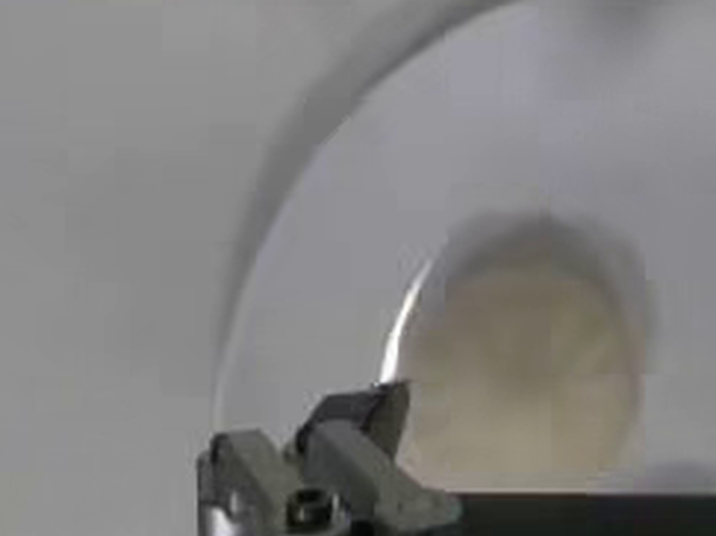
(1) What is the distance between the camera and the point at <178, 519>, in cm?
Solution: 36.5
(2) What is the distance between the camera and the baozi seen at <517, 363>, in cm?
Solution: 34.2
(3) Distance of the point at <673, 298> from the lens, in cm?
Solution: 33.5
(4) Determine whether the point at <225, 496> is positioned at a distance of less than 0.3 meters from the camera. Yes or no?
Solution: Yes.
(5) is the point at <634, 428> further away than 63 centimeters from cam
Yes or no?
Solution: No.
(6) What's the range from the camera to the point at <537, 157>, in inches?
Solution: 13.0
